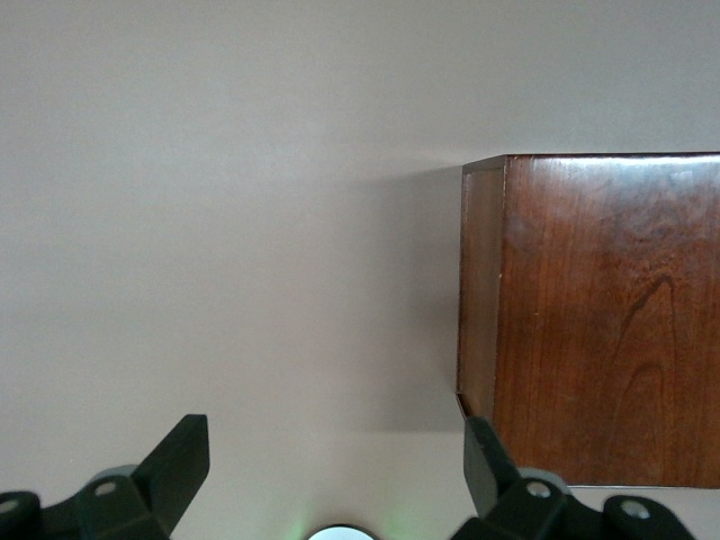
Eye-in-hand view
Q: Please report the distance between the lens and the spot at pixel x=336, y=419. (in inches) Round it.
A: Approximately 27 inches.
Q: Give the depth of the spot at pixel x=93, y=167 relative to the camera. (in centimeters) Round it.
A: That's 62 centimeters.
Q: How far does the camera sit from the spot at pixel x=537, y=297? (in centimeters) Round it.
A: 42 centimeters, roughly.
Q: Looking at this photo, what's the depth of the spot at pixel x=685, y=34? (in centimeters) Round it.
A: 56 centimeters or so.
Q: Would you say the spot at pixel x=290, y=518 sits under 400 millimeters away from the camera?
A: no
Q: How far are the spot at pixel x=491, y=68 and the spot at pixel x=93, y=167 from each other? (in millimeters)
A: Roughly 572 millimeters in a straight line.
